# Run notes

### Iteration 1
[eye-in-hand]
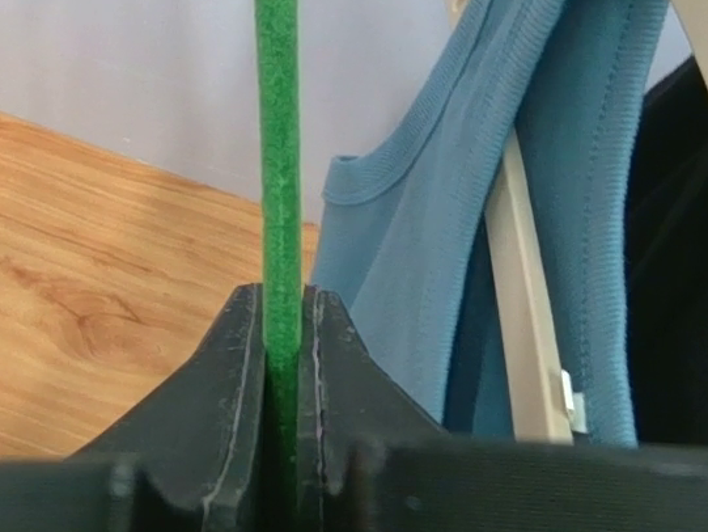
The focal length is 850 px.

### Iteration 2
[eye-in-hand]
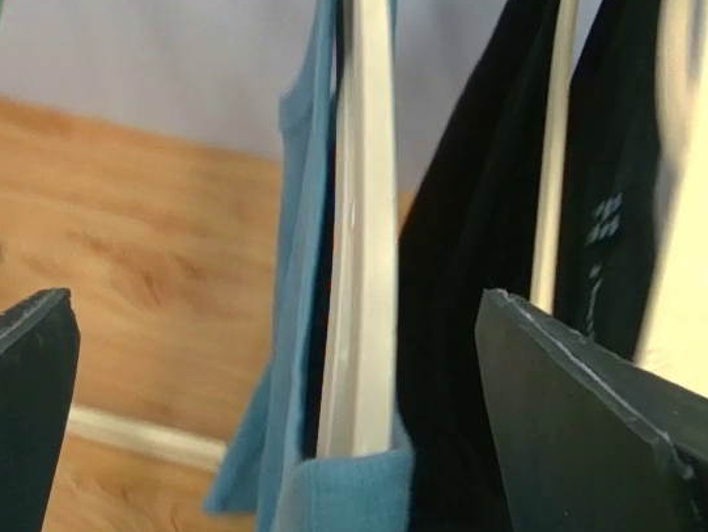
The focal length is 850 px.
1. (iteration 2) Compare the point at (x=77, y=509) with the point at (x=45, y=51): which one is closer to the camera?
the point at (x=77, y=509)
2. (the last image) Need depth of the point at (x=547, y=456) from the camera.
11.6 cm
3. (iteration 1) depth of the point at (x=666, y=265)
31.4 cm
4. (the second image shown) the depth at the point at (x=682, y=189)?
17.4 cm
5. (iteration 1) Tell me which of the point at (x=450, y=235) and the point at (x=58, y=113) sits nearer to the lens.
the point at (x=450, y=235)
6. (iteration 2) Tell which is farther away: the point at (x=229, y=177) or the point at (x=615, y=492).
the point at (x=229, y=177)
